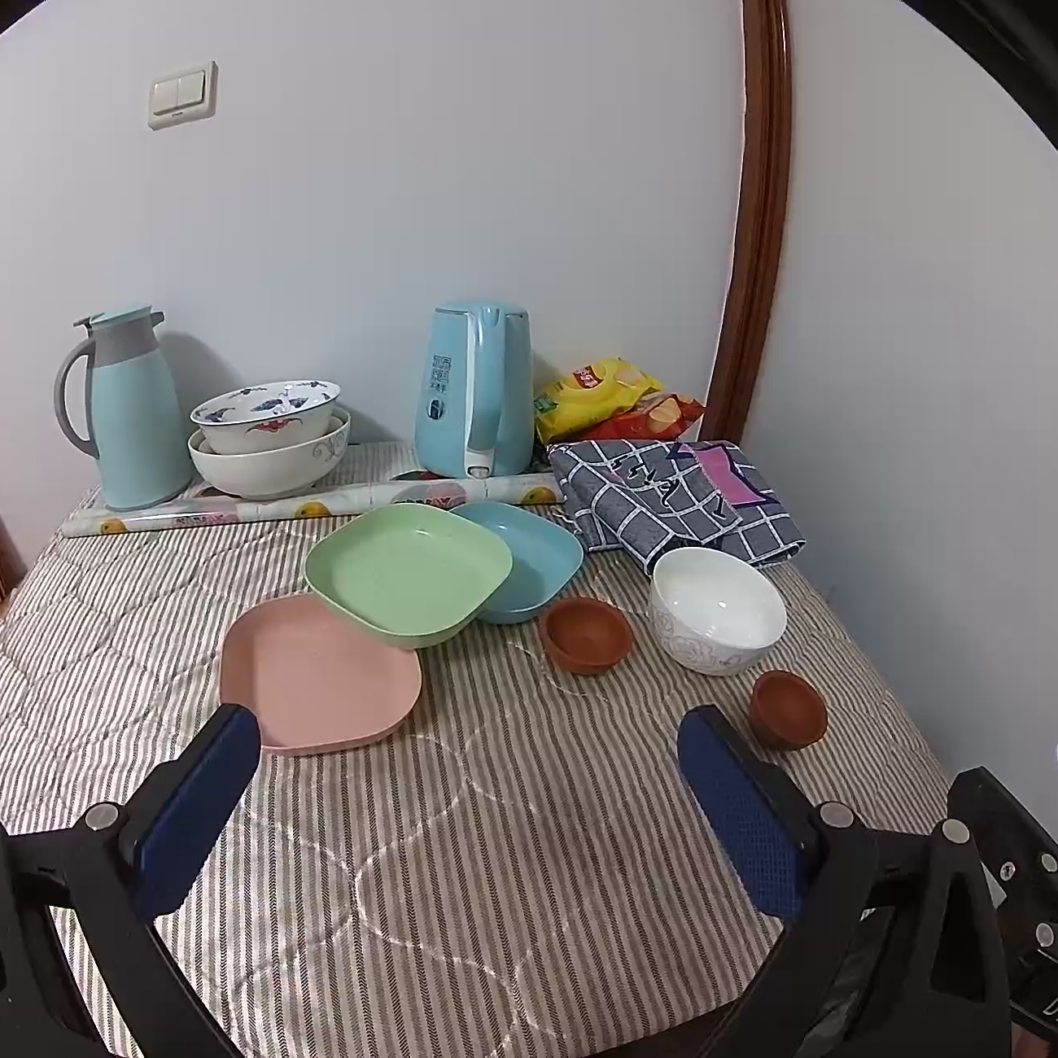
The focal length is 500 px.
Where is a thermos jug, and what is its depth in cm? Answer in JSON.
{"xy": [125, 408], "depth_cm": 44.6}
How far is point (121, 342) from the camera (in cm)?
41.4
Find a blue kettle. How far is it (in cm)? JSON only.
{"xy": [479, 391], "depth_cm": 46.2}
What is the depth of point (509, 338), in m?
0.500
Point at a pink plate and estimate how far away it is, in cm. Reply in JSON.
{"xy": [321, 672], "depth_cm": 35.4}
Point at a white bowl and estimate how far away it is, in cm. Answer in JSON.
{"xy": [717, 609], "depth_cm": 40.6}
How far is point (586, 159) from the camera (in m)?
0.492
